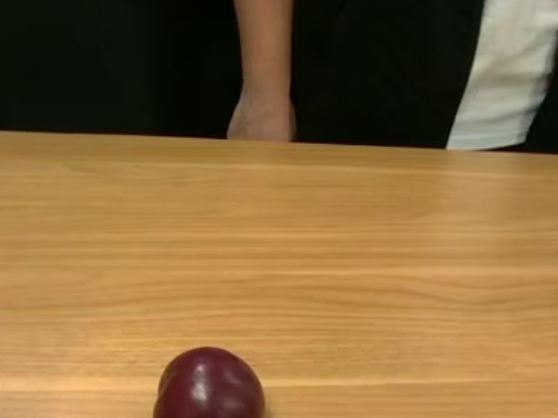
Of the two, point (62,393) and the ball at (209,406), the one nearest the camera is the ball at (209,406).
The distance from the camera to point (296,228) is 18.4 inches.
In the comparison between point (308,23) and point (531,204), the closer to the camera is point (531,204).
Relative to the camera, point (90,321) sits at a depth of 13.5 inches.
